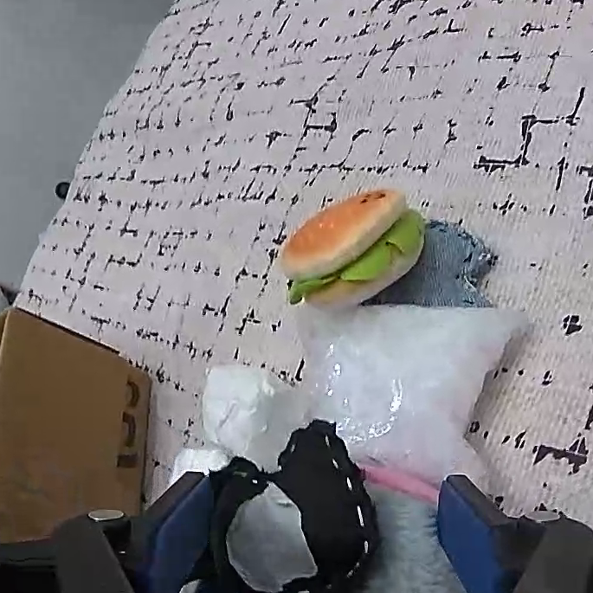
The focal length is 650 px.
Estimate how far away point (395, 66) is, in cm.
32.3
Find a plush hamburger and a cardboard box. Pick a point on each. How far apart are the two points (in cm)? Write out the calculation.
Plush hamburger: at (360, 242), depth ≈ 21.5 cm
Cardboard box: at (24, 422), depth ≈ 27.5 cm
Difference in the image plane ≈ 16.7 cm
Depth difference = 27.5 - 21.5 = 6.0 cm
Straight-line distance = √(difference in the image plane² + depth difference²) = √(16.7² + 6.0²) = 17.7 cm
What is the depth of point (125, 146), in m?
0.49
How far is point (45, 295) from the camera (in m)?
0.47
